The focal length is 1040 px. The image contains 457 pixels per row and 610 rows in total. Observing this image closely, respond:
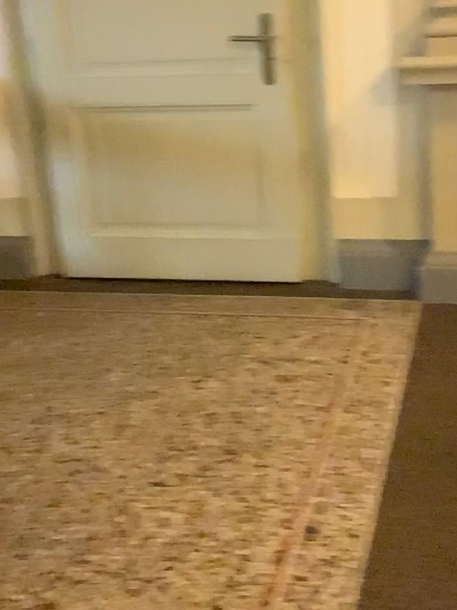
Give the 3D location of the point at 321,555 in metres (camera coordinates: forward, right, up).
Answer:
(2.54, 0.22, -0.58)

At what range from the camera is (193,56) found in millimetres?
3882

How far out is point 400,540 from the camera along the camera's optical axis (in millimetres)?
2569

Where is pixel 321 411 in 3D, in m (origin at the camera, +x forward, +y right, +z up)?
(3.18, 0.28, -0.32)

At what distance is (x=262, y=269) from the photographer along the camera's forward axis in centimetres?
418

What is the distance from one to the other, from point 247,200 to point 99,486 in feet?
5.02

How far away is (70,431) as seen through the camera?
3.21m

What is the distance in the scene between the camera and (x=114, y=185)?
4189 millimetres

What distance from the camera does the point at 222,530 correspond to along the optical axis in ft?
8.78

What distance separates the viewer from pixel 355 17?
3710 mm

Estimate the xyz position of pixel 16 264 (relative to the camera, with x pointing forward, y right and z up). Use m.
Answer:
(4.46, -0.90, 0.17)

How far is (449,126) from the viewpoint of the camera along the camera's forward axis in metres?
3.67

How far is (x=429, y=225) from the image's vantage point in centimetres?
384

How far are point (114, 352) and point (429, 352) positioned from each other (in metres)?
1.08
